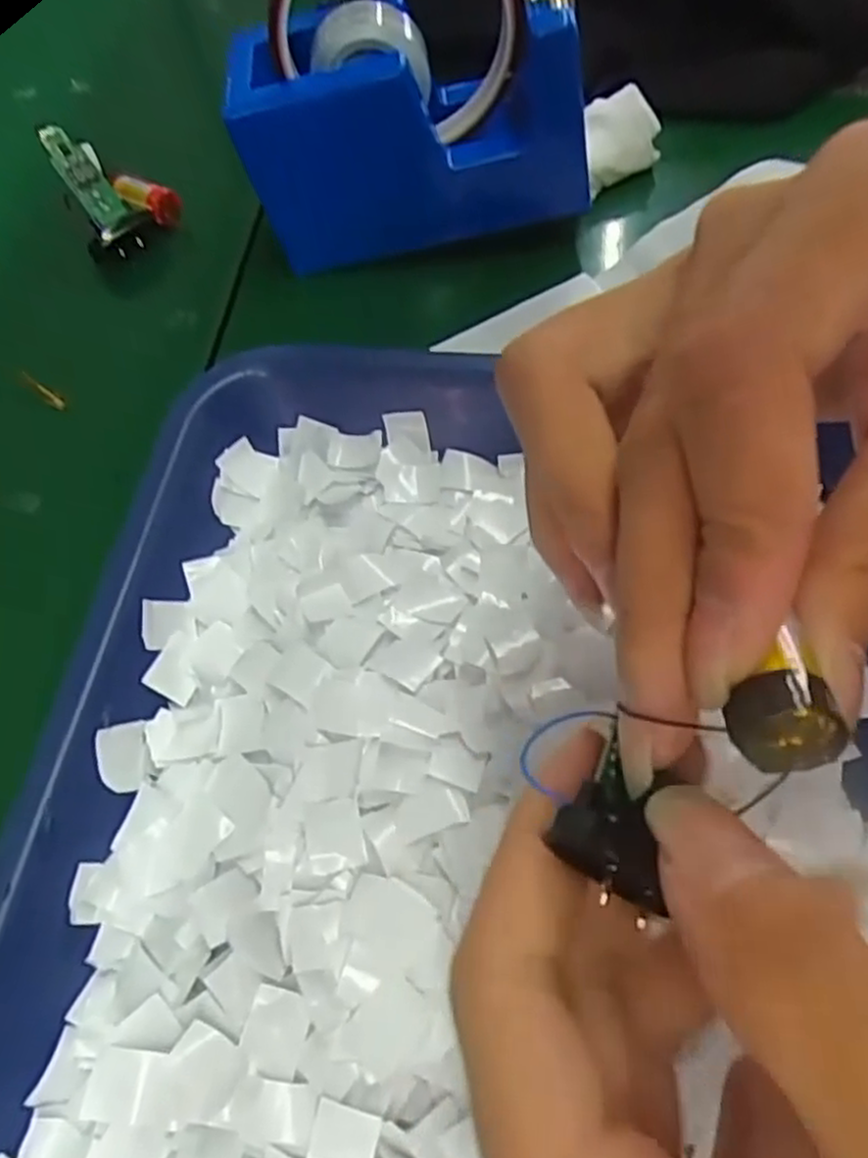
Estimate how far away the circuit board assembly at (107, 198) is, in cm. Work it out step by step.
Endpoints: (62, 128), (121, 259)
Physical span ≈ 6.4 cm
Span in the image = √((121 − 62)² + (259 − 128)²) = 144 px
Focal length ≈ 750 px
Depth = focal length × physical span / span in the image = 750 × 6.4 / 144 = 33.3 cm
